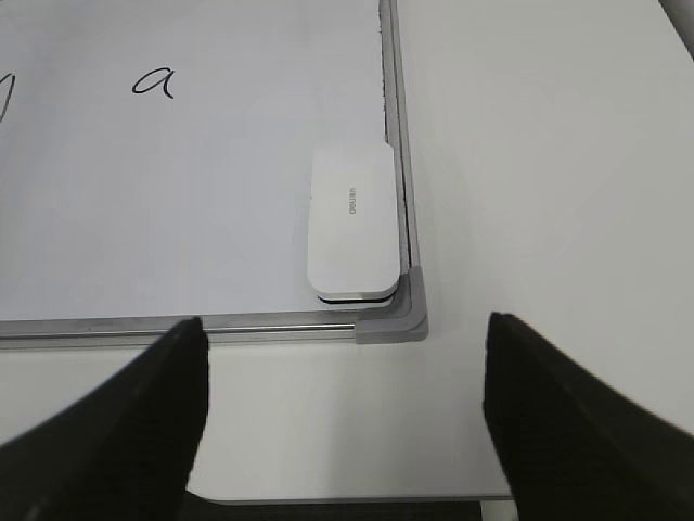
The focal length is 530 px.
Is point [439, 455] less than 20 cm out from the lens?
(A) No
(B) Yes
A
